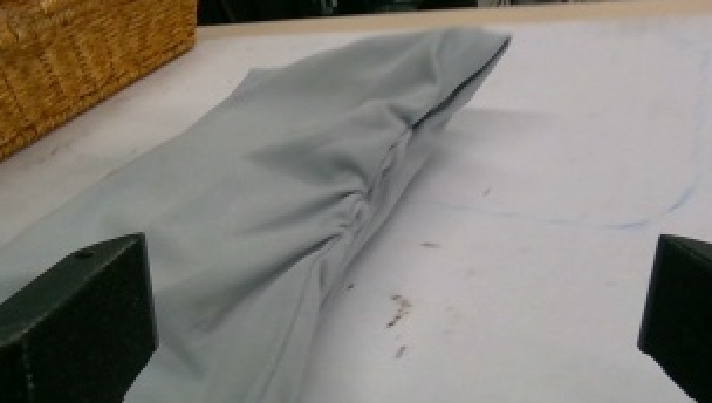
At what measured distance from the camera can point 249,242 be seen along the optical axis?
19.5cm

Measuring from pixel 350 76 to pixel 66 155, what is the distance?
0.24 metres

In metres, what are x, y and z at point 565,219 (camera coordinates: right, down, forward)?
(0.083, 0.007, 0.202)

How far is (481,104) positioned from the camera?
0.946 feet

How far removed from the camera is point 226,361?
0.17m

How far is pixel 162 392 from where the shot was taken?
165mm

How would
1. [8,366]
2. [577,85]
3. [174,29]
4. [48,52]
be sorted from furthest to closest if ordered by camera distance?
[174,29], [48,52], [577,85], [8,366]

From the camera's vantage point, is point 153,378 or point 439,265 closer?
point 153,378

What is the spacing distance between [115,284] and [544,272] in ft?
0.49

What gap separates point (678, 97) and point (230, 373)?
0.24 m

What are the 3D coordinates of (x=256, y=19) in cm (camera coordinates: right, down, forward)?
(-36.6, -66.5, 188.6)

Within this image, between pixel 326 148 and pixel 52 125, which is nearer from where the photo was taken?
pixel 326 148

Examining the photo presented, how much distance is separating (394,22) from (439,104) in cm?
28.1

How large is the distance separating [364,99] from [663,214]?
0.442ft

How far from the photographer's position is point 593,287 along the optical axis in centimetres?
17.3

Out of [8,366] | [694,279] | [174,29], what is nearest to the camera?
[8,366]

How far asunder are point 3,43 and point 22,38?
1.4cm

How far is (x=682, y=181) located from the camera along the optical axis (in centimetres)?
20.3

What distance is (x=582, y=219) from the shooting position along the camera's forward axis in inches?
7.86

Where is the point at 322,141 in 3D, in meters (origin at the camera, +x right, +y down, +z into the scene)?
(-0.014, -0.025, 0.214)

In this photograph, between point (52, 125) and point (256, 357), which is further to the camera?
point (52, 125)

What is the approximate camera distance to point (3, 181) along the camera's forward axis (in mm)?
366

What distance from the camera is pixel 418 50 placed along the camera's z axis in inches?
9.26
